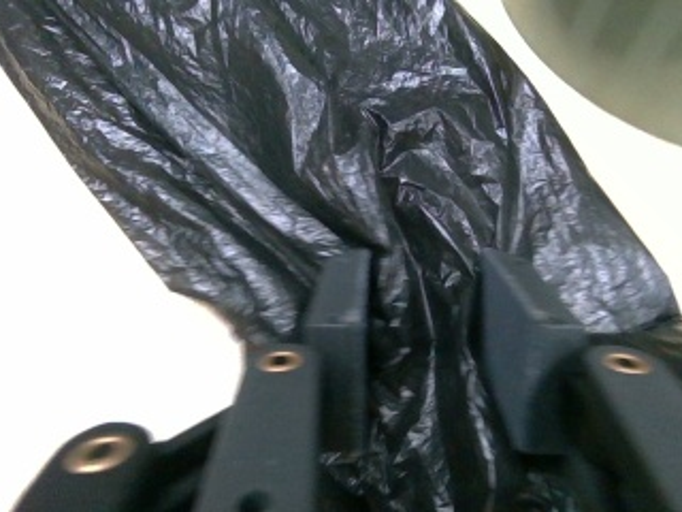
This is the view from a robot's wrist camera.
camera-to-point column 437, row 62 distance ... 5.5 in.
range to the crumpled bag at column 359, row 150 ... 4.8 in.
point column 337, row 199 depth (from camera) ... 4.4 in.
point column 369, row 52 or point column 412, row 310 nearer camera ... Point column 412, row 310.
point column 182, row 402 z distance from camera ... 4.1 in.
depth to point column 224, row 276 ... 4.0 in.
